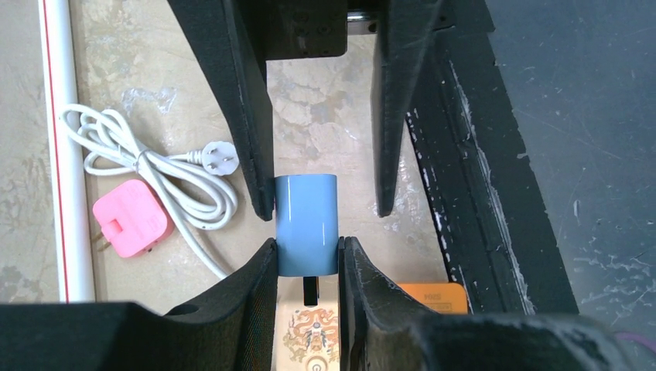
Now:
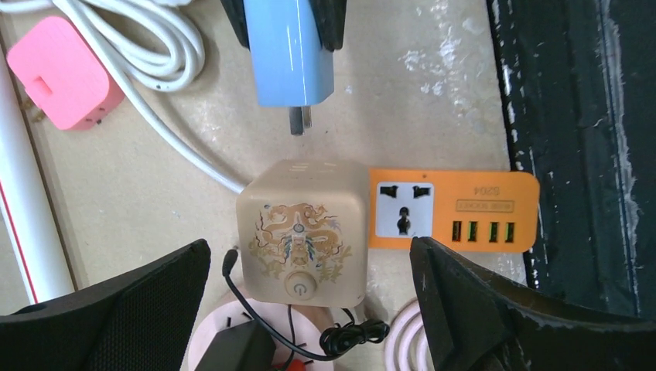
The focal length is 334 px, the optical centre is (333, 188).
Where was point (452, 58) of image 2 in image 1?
[403, 207]
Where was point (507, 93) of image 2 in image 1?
[440, 230]
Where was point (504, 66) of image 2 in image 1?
[436, 213]
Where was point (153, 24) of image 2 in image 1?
[206, 186]
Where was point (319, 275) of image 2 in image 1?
[328, 357]
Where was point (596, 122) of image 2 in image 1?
[496, 247]
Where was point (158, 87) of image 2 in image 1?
[203, 227]
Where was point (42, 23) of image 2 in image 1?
[125, 183]
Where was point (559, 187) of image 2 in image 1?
[482, 292]
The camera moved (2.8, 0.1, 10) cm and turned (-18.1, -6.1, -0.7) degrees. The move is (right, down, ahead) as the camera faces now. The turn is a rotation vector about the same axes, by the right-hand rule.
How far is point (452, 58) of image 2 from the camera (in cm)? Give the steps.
In image 1: (403, 207)
Lens distortion: small
Without the rotation = (403, 207) rotated by (18.1, 6.1, 0.7) degrees = (445, 100)
Shift in y = 100 − 58 = 42 px
Pixels from centre = 100 − 188 = -88 px
Depth = (focal length × move down − pixels from centre × move ahead) ÷ shift = (334 × 0.1 − (-88) × 10) ÷ 42 = (33.4 − (-880)) ÷ 42 = 913.4 ÷ 42 = 21.7 cm
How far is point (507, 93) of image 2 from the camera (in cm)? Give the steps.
In image 1: (440, 230)
Lens distortion: small
Without the rotation = (440, 230) rotated by (18.1, 6.1, 0.7) degrees = (482, 125)
Shift in y = 125 − 93 = 32 px
Pixels from centre = 125 − 188 = -63 px
Depth = (focal length × move down − pixels from centre × move ahead) ÷ shift = (334 × 0.1 − (-63) × 10) ÷ 32 = (33.4 − (-630)) ÷ 32 = 663.4 ÷ 32 = 20.7 cm
